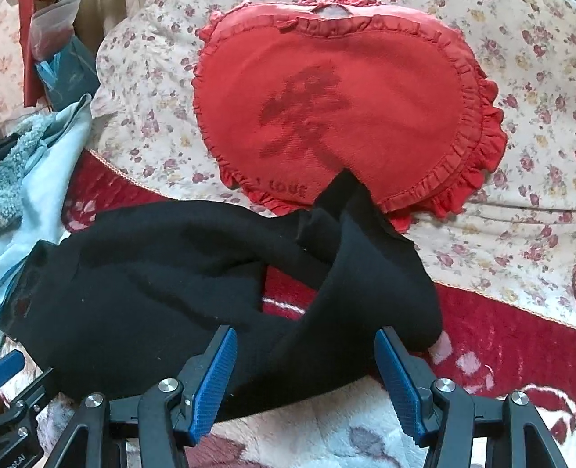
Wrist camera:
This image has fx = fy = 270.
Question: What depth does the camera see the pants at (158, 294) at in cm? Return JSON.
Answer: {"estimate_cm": 21.2}

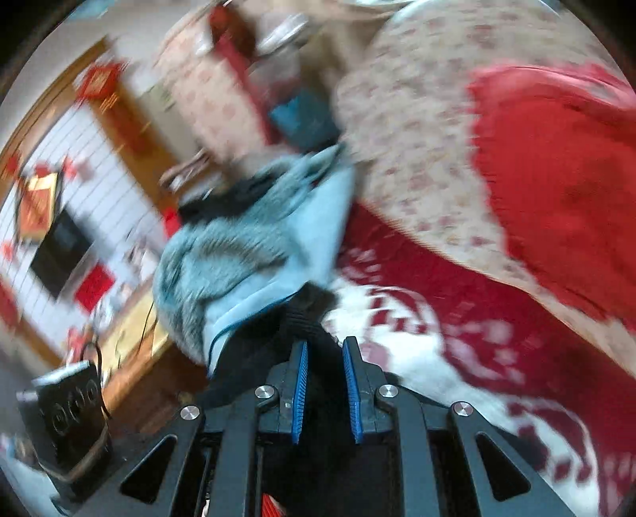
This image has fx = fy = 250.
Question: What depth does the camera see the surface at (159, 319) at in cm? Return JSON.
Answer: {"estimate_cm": 45.9}

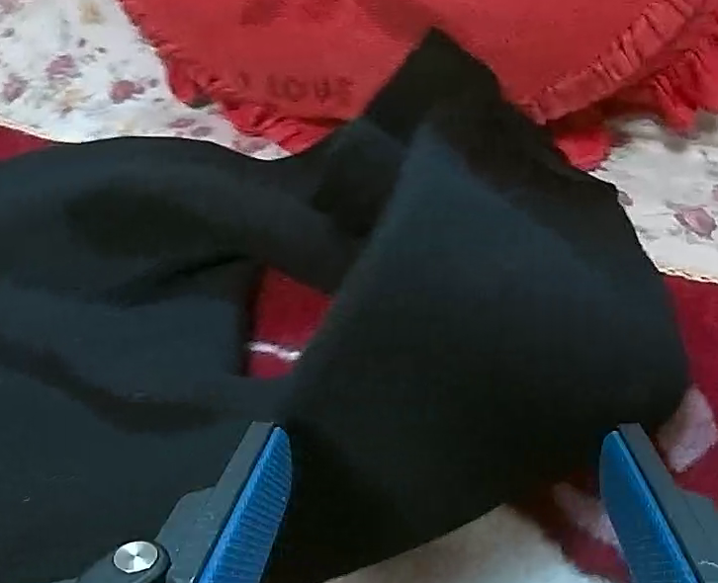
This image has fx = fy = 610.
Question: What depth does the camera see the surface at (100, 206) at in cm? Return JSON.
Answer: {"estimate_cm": 23.3}

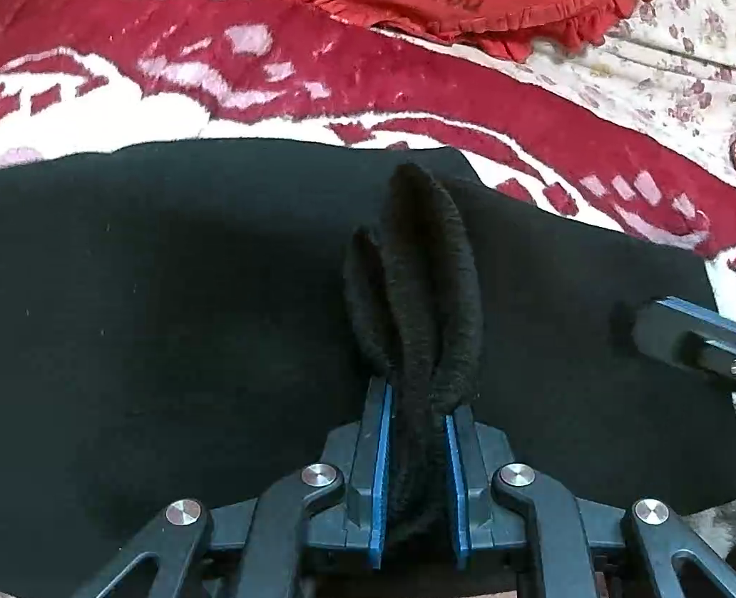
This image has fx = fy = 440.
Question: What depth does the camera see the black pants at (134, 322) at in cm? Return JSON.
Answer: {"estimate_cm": 11.2}

